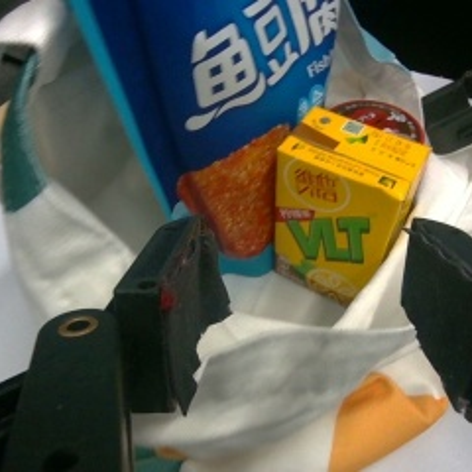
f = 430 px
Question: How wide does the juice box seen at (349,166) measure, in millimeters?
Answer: That'd be about 64 mm.

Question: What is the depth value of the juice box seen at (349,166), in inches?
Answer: Maybe 7.7 in.

